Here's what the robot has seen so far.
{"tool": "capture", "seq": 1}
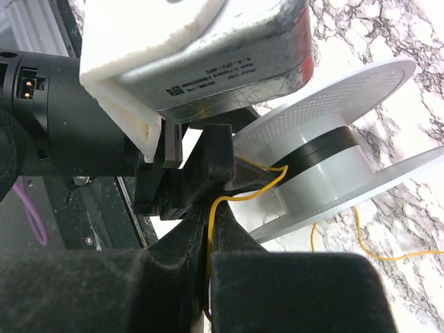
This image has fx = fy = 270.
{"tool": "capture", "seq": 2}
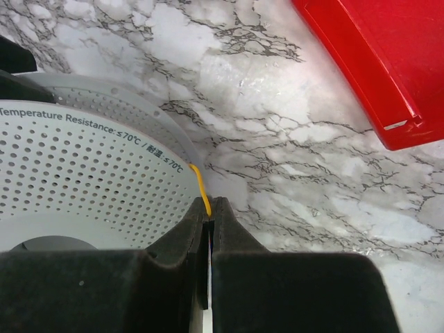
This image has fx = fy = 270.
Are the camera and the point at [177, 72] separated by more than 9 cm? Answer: Yep.
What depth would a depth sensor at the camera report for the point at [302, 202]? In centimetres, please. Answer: I'd say 22.1 cm.
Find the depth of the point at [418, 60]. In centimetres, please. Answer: I'd estimate 18.0 cm.
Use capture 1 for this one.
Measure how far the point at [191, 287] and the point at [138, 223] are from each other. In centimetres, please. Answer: Looks like 37.2 cm.
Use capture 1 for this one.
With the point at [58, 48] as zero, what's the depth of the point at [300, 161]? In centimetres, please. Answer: Just about -26.4 cm.
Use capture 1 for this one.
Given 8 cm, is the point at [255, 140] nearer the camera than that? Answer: Nope.
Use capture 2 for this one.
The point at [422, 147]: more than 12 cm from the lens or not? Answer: Yep.
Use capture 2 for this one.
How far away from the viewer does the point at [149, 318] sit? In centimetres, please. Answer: Estimated at 4.0 cm.
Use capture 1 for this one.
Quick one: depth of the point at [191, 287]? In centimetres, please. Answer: Maybe 5.5 cm.
